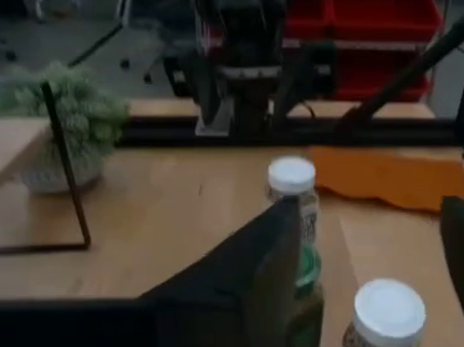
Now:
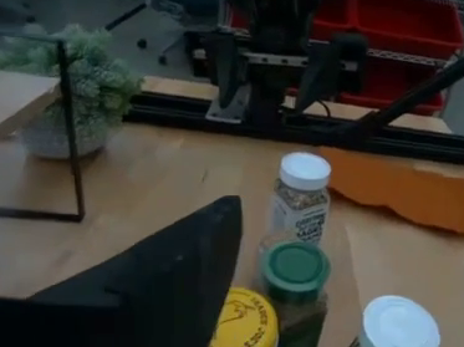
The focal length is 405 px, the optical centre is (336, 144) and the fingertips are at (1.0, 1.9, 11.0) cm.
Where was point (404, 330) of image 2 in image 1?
[393, 308]
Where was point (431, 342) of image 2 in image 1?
[417, 318]
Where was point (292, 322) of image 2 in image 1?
[295, 315]
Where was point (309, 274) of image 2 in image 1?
[304, 269]
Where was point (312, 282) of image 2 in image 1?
[308, 276]
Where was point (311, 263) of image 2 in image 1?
[306, 259]
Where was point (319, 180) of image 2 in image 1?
[305, 182]
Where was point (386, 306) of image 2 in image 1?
[376, 289]
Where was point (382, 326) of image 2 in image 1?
[373, 307]
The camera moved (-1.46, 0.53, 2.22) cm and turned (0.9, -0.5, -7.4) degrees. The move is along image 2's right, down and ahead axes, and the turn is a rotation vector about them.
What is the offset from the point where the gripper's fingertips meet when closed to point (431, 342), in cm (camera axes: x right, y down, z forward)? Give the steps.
In image 1: (417, 318)
Lens distortion: small
Corrected for the turn = (417, 318) rotated by (-0.9, 0.5, 7.4) degrees = (398, 335)
Disparity in x = 398 - 431 = -33 px
Pixels from centre = 398 - 336 = 62 px
Depth = (focal length * move right - pixels from centre * move ahead) / disparity = (405 * (-1.46) - 62 * 2.22) / (-33) = (-591.3 - 137.64) / (-33) = -728.94 / (-33) = 22.1 cm
Right of the camera = (x - centre x) * depth / focal length = (431 - 336) * 22.1 / 405 = 5.2 cm
Down from the camera = (y - centre y) * depth / focal length = (342 - 144) * 22.1 / 405 = 10.8 cm
Offset = (right, down, depth) - fingertips = (5.2, 10.8, 22.1) - (1.0, 1.9, 11.0) = (4.2, 8.9, 11.1) cm
Between the fingers? no
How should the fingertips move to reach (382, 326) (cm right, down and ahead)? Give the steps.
In image 1: (373, 307)
Lens distortion: small
Corrected for the turn = (373, 307) rotated by (-0.9, 0.5, 7.4) degrees = (355, 318)
Disparity in x = 355 - 382 = -27 px
Pixels from centre = 355 - 336 = 19 px
Depth = (focal length * move right - pixels from centre * move ahead) / disparity = (405 * (-1.46) - 19 * 2.22) / (-27) = (-591.3 - 42.18) / (-27) = -633.48 / (-27) = 23.5 cm
Right of the camera = (x - centre x) * depth / focal length = (382 - 336) * 23.5 / 405 = 2.7 cm
Down from the camera = (y - centre y) * depth / focal length = (326 - 144) * 23.5 / 405 = 10.6 cm
Offset = (right, down, depth) - fingertips = (2.7, 10.6, 23.5) - (1.0, 1.9, 11.0) = (1.7, 8.7, 12.5) cm
Between the fingers? no
